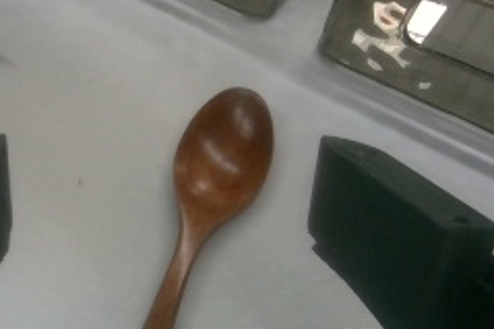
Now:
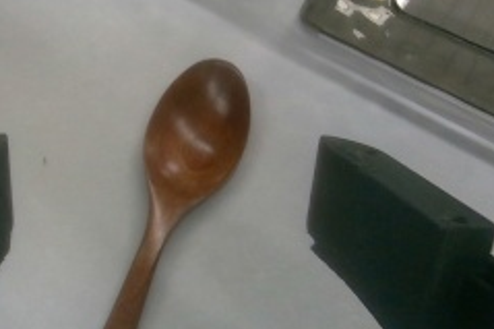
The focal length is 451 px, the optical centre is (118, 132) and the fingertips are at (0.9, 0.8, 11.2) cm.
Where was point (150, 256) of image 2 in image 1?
[181, 270]
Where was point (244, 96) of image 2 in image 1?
[267, 122]
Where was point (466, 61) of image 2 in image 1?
[479, 88]
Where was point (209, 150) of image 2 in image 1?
[236, 170]
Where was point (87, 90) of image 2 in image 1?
[119, 117]
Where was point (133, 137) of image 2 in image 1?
[163, 160]
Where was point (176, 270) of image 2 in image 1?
[206, 283]
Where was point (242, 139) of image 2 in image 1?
[266, 161]
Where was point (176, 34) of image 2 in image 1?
[201, 66]
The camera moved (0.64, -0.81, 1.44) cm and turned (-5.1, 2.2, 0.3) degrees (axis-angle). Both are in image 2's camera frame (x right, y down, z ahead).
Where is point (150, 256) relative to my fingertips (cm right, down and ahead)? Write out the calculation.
In image 1: (181, 270)
Lens distortion: small
With the camera's turn undone = (181, 270) rotated by (5.1, -2.2, -0.3) degrees = (163, 226)
Parallax in y = 226 - 256 = -30 px
Pixels from centre = 226 - 132 = 94 px
Depth = (focal length * move down - pixels from centre * move ahead) / parallax = (451 * (-0.81) - 94 * 1.44) / (-30) = (-365.31 - 135.36) / (-30) = -500.67 / (-30) = 16.7 cm
Right of the camera = (x - centre x) * depth / focal length = (150 - 118) * 16.7 / 451 = 1.2 cm
Down from the camera = (y - centre y) * depth / focal length = (256 - 132) * 16.7 / 451 = 4.6 cm
Offset = (right, down, depth) - fingertips = (1.2, 4.6, 16.7) - (0.9, 0.8, 11.2) = (0.3, 3.8, 5.5) cm
Between the fingers? no
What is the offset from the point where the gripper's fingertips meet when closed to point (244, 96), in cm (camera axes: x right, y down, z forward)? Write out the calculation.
In image 1: (267, 122)
Lens distortion: small
With the camera's turn undone = (267, 122) rotated by (5.1, -2.2, -0.3) degrees = (249, 81)
Parallax in y = 81 - 96 = -15 px
Pixels from centre = 81 - 132 = -51 px
Depth = (focal length * move down - pixels from centre * move ahead) / parallax = (451 * (-0.81) - (-51) * 1.44) / (-15) = (-365.31 - (-73.44)) / (-15) = -291.87 / (-15) = 19.5 cm
Right of the camera = (x - centre x) * depth / focal length = (244 - 118) * 19.5 / 451 = 5.4 cm
Down from the camera = (y - centre y) * depth / focal length = (96 - 132) * 19.5 / 451 = -1.6 cm
Offset = (right, down, depth) - fingertips = (5.4, -1.6, 19.5) - (0.9, 0.8, 11.2) = (4.5, -2.4, 8.3) cm
Between the fingers? no
